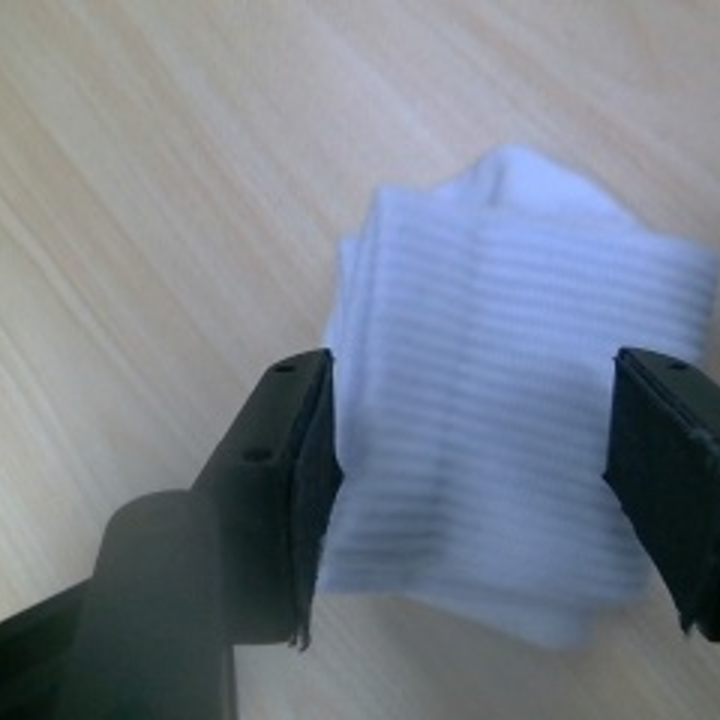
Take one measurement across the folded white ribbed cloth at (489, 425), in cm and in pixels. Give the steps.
True span ~ 11.1 cm
Edges: (444, 609), (554, 163)
Span in pixels = sqrt((554 - 444)**2 + (609 - 163)**2) = 459 px
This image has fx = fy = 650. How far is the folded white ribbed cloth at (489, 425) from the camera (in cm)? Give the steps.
Distance = focal length * true span / span in pixels = 650 * 11.1 / 459 = 15.7 cm
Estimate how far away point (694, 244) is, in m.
0.143
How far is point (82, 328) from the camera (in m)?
0.182
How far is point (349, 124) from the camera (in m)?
0.176
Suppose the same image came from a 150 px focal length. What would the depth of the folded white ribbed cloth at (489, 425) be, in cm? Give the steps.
Distance = focal length * true span / span in pixels = 150 * 11.1 / 459 = 3.6 cm
